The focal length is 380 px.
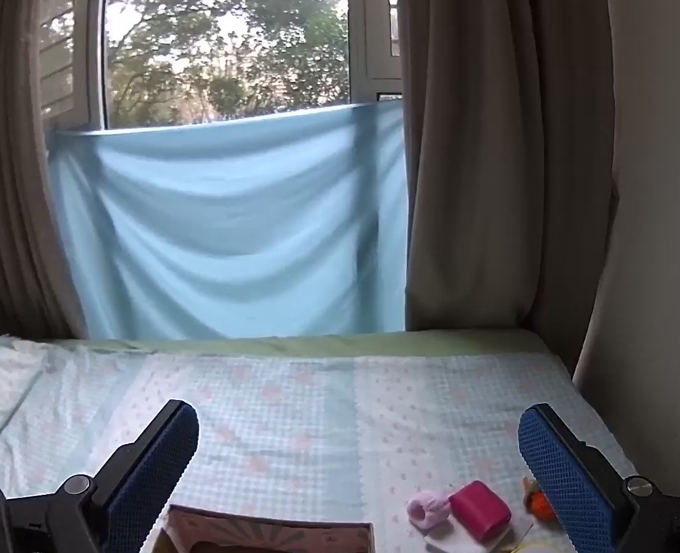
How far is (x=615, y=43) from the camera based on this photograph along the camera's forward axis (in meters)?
0.662

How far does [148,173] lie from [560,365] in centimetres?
135.1

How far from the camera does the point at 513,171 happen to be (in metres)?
0.833

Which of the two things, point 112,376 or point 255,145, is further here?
point 255,145

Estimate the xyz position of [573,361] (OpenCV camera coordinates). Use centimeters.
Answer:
(73.7, 26.4, 102.1)

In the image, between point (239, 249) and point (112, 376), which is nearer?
point (112, 376)

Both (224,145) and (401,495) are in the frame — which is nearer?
(401,495)

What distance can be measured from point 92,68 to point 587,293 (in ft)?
5.711

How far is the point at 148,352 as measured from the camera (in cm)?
100.8

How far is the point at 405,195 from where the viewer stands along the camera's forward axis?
1.131m

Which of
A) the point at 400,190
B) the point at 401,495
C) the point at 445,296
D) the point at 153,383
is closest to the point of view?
the point at 401,495

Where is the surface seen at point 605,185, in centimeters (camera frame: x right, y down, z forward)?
(69.5, -25.2, 80.8)

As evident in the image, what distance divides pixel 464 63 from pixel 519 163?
27.7cm

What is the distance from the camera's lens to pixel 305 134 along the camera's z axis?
1070mm

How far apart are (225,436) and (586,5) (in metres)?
1.385

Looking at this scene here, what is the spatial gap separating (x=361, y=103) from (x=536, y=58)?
1.705 ft

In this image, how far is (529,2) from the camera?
701 mm

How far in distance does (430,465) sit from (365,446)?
0.136 m

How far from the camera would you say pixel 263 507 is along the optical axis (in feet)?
1.890

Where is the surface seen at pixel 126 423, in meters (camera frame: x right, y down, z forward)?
(-0.515, 0.340, 0.756)

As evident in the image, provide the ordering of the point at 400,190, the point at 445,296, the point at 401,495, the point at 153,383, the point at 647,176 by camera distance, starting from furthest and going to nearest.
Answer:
1. the point at 400,190
2. the point at 445,296
3. the point at 153,383
4. the point at 647,176
5. the point at 401,495

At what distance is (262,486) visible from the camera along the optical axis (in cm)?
62.1

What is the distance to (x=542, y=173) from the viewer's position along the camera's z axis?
864mm
